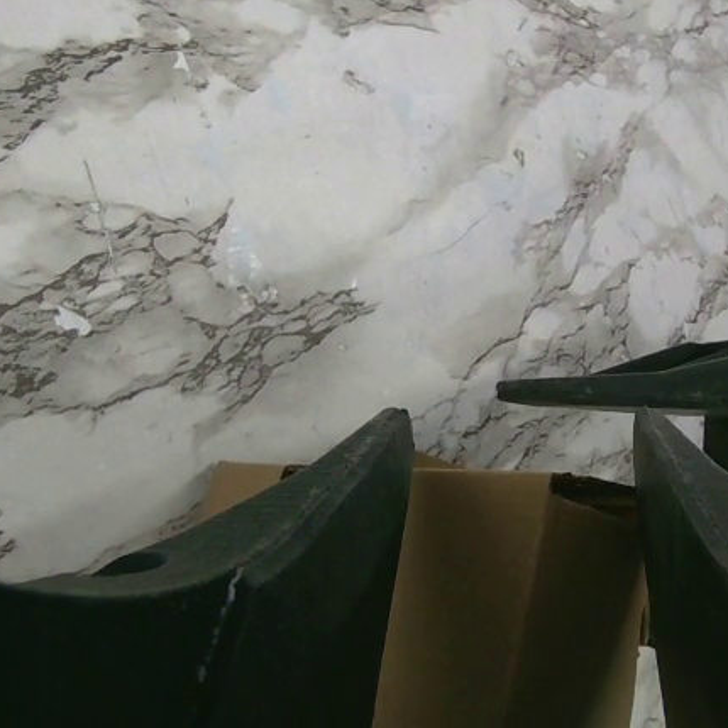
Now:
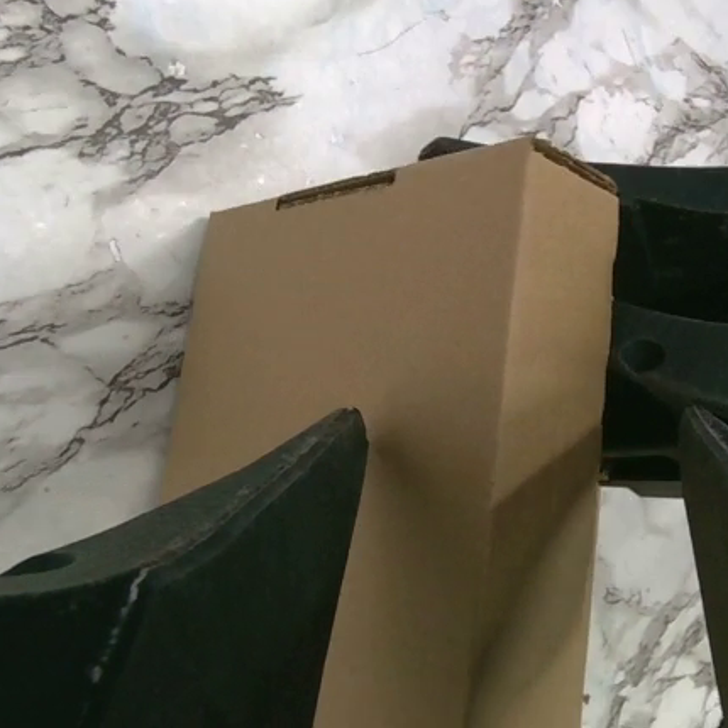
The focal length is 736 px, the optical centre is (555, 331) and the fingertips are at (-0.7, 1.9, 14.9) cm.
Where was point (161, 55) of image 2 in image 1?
[256, 282]
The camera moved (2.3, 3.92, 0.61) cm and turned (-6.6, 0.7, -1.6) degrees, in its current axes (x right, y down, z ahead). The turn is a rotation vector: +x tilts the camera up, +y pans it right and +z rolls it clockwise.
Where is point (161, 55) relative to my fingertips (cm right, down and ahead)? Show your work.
Same point in image 1: (256, 282)
Lens distortion: small
Without the rotation = (256, 282) rotated by (6.6, -0.7, 1.6) degrees = (244, 187)
Parallax in y = 187 - 55 = 132 px
Pixels from centre = 187 - 331 = -144 px
Depth = (focal length × move down - pixels from centre × move ahead) / parallax = (736 × 3.92 - (-144) × 0.61) / 132 = (2885.12 - (-87.84)) / 132 = 2972.96 / 132 = 22.5 cm
Right of the camera ≈ -12.1 cm
Down from the camera ≈ -8.6 cm
Offset = (right, down, depth) - fingertips = (-12.1, -8.6, 22.5) - (-0.7, 1.9, 14.9) = (-11.4, -10.5, 7.6) cm
Would the fingertips close on that exact spot? no
